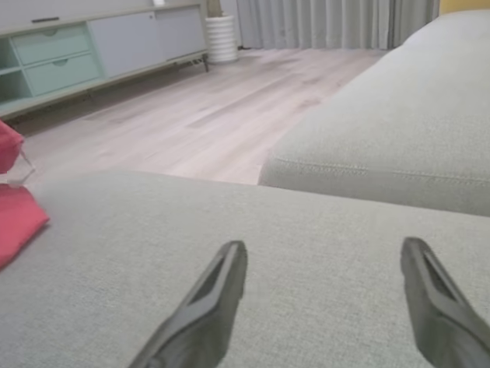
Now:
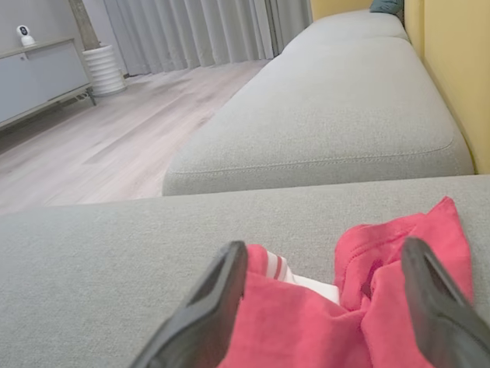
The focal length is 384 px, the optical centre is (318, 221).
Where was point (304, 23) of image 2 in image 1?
[427, 16]
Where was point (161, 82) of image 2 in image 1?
[271, 58]
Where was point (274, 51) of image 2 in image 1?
[390, 42]
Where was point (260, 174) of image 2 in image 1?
[374, 180]
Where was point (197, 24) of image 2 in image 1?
[317, 5]
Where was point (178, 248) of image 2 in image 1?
[277, 268]
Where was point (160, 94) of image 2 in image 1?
[268, 70]
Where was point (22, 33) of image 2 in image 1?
out of view
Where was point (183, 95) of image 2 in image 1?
[290, 74]
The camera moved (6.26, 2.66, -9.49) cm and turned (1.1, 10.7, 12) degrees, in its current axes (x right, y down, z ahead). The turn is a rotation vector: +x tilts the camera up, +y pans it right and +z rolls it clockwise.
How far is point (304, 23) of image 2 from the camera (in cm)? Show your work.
Same point in image 1: (427, 16)
Lens distortion: small
With the camera's turn undone = (427, 16) rotated by (-1.1, -10.7, -12) degrees = (310, 20)
Shift in x = 310 - 304 = 6 px, too small to triangulate
Depth by eye ≈ 351.7 cm
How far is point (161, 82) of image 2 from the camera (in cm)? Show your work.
Same point in image 1: (271, 58)
Lens distortion: small
With the camera's turn undone = (271, 58) rotated by (-1.1, -10.7, -12) degrees = (163, 80)
Shift in x = 163 - 161 = 2 px, too small to triangulate
Depth by eye ≈ 339.4 cm
